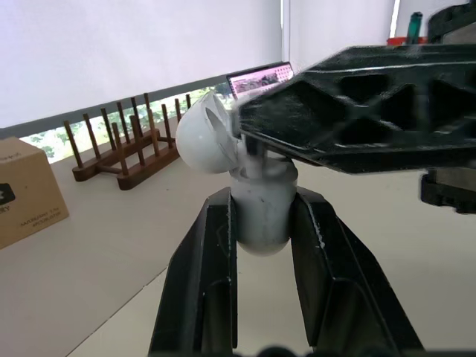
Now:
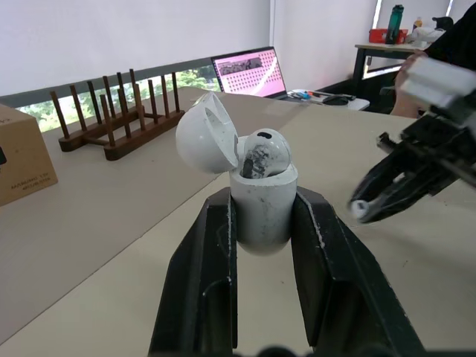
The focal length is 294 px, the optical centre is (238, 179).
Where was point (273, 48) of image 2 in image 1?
[289, 63]
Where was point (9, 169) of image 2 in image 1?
[18, 206]
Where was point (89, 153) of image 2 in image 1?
[102, 183]
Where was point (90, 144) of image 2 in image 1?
[103, 173]
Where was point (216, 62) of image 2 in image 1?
[231, 80]
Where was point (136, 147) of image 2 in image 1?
[150, 174]
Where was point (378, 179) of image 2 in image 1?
moved
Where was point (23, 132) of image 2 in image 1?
[32, 167]
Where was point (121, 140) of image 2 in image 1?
[135, 168]
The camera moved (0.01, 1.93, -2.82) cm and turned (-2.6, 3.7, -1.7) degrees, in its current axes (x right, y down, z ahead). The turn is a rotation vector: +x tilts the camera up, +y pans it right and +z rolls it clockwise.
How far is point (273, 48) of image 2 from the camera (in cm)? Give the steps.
In image 1: (289, 63)
Lens distortion: small
Corrected for the turn = (289, 63) rotated by (2.6, -3.7, 1.7) degrees = (274, 50)
Parallax in y = 50 - 48 = 2 px, too small to triangulate
Depth ~ 121.0 cm
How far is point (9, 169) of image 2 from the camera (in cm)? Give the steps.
In image 1: (18, 206)
Lens distortion: small
Corrected for the turn = (18, 206) rotated by (2.6, -3.7, 1.7) degrees = (-13, 187)
Parallax in x = -13 - 9 = -22 px
Pixels from centre = -13 - 238 = -251 px
Depth = (focal length * move right - pixels from centre * move ahead) / parallax = (294 * 0.01 - (-251) * (-2.82)) / (-22) = (2.94 - 707.82) / (-22) = -704.88 / (-22) = 32.0 cm
